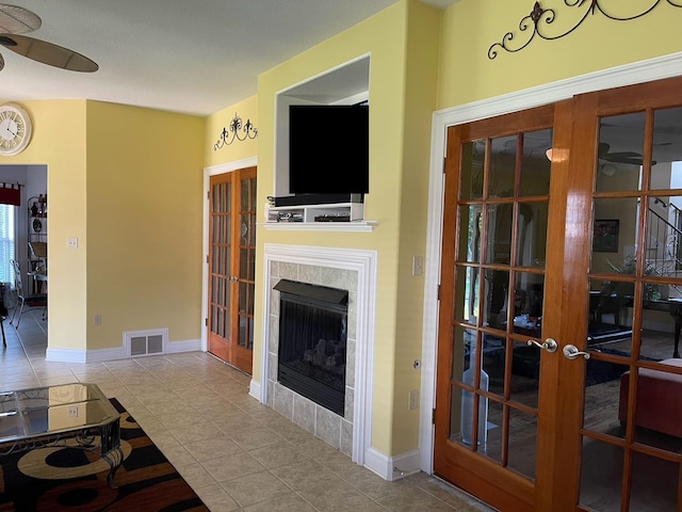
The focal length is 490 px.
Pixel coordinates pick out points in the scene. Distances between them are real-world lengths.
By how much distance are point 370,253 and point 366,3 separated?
141 cm

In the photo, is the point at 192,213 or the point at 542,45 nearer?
the point at 542,45

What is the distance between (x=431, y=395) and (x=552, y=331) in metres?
0.88

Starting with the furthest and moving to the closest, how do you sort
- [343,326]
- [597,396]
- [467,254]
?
[343,326], [467,254], [597,396]

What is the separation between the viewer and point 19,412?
283 centimetres

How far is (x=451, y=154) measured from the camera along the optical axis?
2746 millimetres

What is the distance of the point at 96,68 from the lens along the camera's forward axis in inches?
95.0

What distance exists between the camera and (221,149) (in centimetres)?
527

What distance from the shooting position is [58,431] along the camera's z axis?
2.51 metres

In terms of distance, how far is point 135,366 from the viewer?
4980mm

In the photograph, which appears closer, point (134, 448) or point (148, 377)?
point (134, 448)

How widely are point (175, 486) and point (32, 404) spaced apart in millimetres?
1067

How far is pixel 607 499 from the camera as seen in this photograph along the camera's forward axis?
2057mm

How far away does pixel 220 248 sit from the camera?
17.8 feet

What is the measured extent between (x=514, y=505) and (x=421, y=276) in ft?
4.11

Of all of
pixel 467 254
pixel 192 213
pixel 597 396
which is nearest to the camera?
pixel 597 396

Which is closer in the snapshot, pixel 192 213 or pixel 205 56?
pixel 205 56

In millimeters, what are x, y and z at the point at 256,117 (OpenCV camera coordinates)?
(-799, -1302, 4598)

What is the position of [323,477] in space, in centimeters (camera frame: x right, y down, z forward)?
(-10, 127, 280)

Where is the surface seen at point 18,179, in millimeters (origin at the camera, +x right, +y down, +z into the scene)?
(-5412, -1279, 8180)

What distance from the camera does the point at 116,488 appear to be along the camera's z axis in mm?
2631

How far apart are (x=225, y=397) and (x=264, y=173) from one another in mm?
1906

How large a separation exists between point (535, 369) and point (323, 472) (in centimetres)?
137
